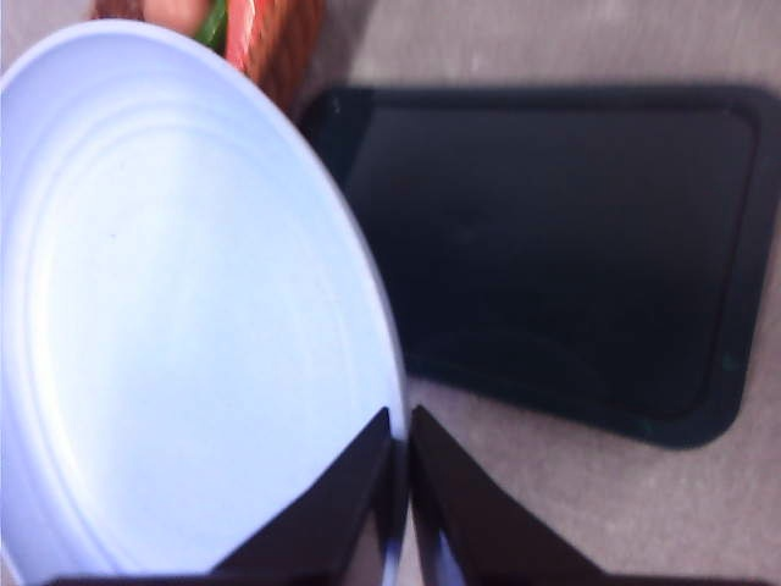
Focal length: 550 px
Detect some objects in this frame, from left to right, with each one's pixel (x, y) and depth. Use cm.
- green vegetable: [211, 33], 38.7 cm
- red chili pepper: [245, 17], 32.9 cm
- brown wicker basket: [278, 61], 34.1 cm
- black tray: [594, 255], 25.9 cm

